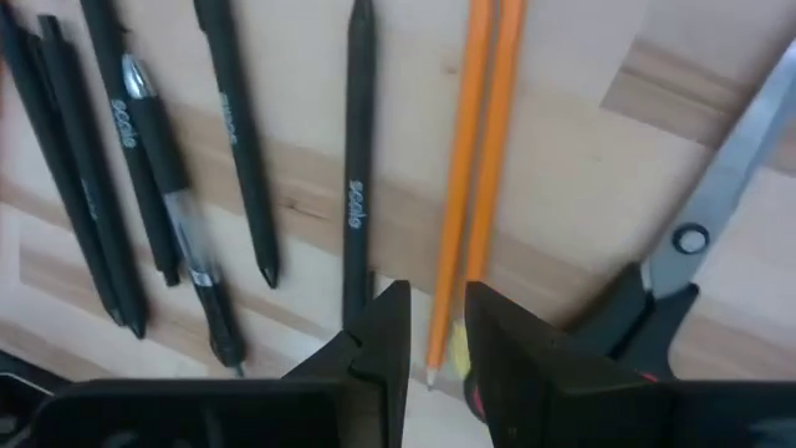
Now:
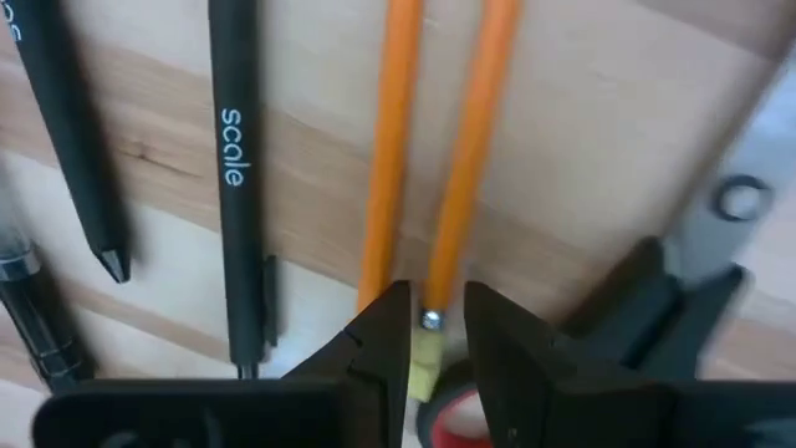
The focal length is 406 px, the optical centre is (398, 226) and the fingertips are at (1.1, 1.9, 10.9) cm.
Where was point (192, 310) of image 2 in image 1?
[316, 309]
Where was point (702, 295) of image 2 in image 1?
[668, 302]
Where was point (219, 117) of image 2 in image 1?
[348, 185]
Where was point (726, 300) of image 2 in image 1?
[688, 307]
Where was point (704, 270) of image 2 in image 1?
[669, 285]
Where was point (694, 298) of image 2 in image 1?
[662, 304]
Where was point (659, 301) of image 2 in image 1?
[639, 307]
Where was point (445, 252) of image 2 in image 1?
[475, 263]
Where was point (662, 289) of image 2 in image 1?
[641, 298]
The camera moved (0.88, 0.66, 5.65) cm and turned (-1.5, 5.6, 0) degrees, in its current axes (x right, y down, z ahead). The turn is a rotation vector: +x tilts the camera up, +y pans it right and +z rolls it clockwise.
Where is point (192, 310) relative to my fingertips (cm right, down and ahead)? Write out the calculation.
Match in image 1: (316, 309)
Lens distortion: small
Without the rotation = (316, 309) rotated by (1.5, -5.6, 0) degrees = (274, 300)
Parallax in x = 274 - 192 = 82 px
Pixels from centre = 274 - 398 = -124 px
Depth = (focal length * move right - pixels from centre * move ahead) / parallax = (406 * 0.88 - (-124) * 5.65) / 82 = (357.28 - (-700.6)) / 82 = 1057.88 / 82 = 12.9 cm
Right of the camera = (x - centre x) * depth / focal length = (192 - 398) * 12.9 / 406 = -6.5 cm
Down from the camera = (y - centre y) * depth / focal length = (310 - 226) * 12.9 / 406 = 2.7 cm
From the fingertips = (right, down, depth) - fingertips = (-6.5, 2.7, 12.9) - (1.1, 1.9, 10.9) = (-7.6, 0.8, 2.0) cm
Between the fingers? no
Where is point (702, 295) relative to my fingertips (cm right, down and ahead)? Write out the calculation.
Match in image 1: (668, 302)
Lens distortion: small
Without the rotation = (668, 302) rotated by (1.5, -5.6, 0) degrees = (613, 287)
Parallax in x = 613 - 702 = -89 px
Pixels from centre = 613 - 398 = 215 px
Depth = (focal length * move right - pixels from centre * move ahead) / parallax = (406 * 0.88 - 215 * 5.65) / (-89) = (357.28 - 1214.75) / (-89) = -857.47 / (-89) = 9.6 cm
Right of the camera = (x - centre x) * depth / focal length = (702 - 398) * 9.6 / 406 = 7.2 cm
Down from the camera = (y - centre y) * depth / focal length = (295 - 226) * 9.6 / 406 = 1.6 cm
From the fingertips = (right, down, depth) - fingertips = (7.2, 1.6, 9.6) - (1.1, 1.9, 10.9) = (6.1, -0.3, -1.3) cm
Between the fingers? no
